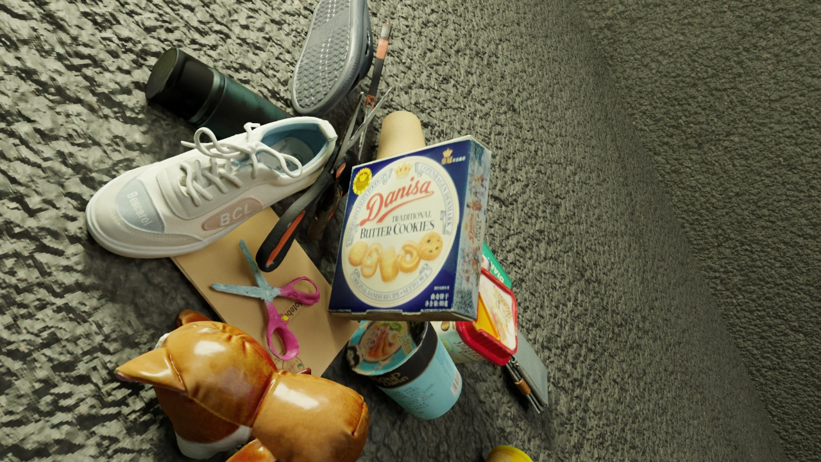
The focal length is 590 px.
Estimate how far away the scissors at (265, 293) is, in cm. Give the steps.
Edges: (210, 287), (299, 345)
True span across the view ≈ 10.9 cm
Span in pixels = √((299 − 210)² + (345 − 287)²) = 106 px
Distance = focal length × true span ÷ span in pixels = 590 × 10.9 ÷ 106 = 60.7 cm
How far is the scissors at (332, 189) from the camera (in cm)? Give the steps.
Edges: (394, 87), (268, 271)
True span across the view ≈ 23.0 cm
Span in pixels = √((394 − 268)² + (271 − 87)²) = 223 px
Distance = focal length × true span ÷ span in pixels = 590 × 23.0 ÷ 223 = 60.9 cm
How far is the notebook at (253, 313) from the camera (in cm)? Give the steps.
Edges: (219, 239), (323, 373)
True span across the view ≈ 17.9 cm
Span in pixels = √((323 − 219)² + (373 − 239)²) = 170 px
Distance = focal length × true span ÷ span in pixels = 590 × 17.9 ÷ 170 = 62.1 cm
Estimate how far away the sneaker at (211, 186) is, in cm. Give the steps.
Edges: (101, 246), (320, 118)
True span across the view ≈ 23.4 cm
Span in pixels = √((320 − 101)² + (246 − 118)²) = 254 px
Distance = focal length × true span ÷ span in pixels = 590 × 23.4 ÷ 254 = 54.4 cm
